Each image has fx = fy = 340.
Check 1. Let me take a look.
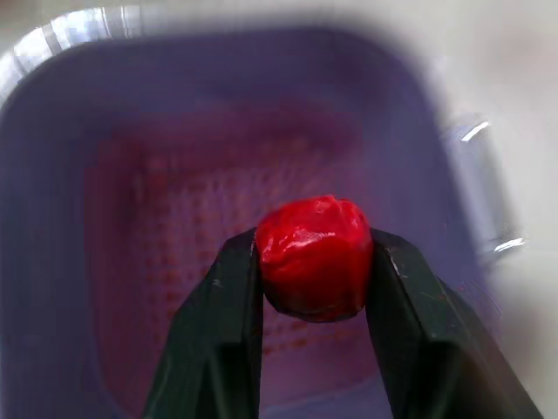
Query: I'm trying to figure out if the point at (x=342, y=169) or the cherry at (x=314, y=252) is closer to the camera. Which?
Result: cherry at (x=314, y=252)
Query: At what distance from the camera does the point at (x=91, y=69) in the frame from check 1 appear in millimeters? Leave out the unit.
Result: 112
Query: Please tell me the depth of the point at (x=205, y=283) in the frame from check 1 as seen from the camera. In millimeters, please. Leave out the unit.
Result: 68
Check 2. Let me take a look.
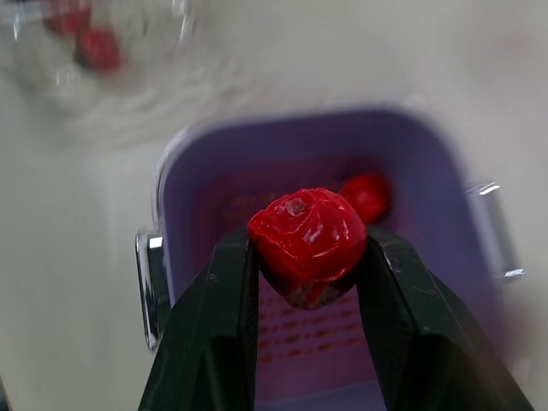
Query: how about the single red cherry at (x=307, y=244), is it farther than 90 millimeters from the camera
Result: No
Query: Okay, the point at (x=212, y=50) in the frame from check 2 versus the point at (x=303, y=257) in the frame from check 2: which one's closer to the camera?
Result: point at (x=303, y=257) in the frame from check 2
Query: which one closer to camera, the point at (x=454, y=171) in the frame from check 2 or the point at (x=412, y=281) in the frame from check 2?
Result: point at (x=412, y=281) in the frame from check 2
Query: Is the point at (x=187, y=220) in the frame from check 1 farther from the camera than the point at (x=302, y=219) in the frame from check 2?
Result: Yes
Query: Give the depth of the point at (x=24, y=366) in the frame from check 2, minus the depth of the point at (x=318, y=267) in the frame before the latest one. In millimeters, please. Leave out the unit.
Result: 134
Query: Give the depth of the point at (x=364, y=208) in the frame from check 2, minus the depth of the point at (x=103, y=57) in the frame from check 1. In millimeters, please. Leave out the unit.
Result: 91
